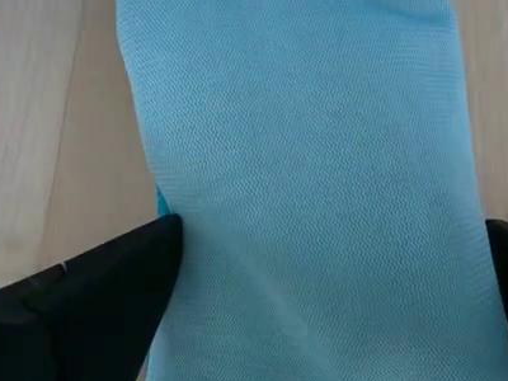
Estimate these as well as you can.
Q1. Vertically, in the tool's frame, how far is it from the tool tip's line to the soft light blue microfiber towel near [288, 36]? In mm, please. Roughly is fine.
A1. Up: 50 mm.

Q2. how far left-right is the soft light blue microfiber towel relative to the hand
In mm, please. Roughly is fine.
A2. Left: 11 mm.

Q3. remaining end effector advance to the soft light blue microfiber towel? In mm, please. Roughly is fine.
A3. Around 12 mm.

